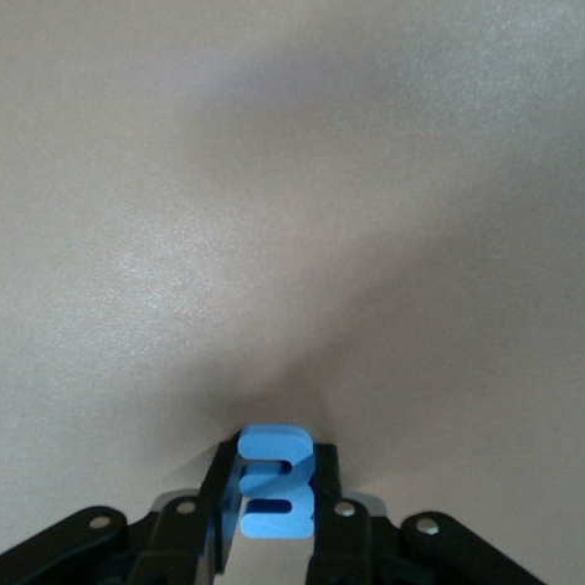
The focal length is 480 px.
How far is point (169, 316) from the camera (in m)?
0.15
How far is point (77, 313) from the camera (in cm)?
14.9
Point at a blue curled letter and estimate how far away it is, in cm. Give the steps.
Position in the image: (280, 509)
Edge pixels: (276, 425), (276, 538)
Size in pixels = 538 - 425 = 113 px
Real size ~ 3.7 cm
Depth = focal length * real size / size in pixels = 480 * 3.7 / 113 = 15.7 cm
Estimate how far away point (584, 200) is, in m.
0.14
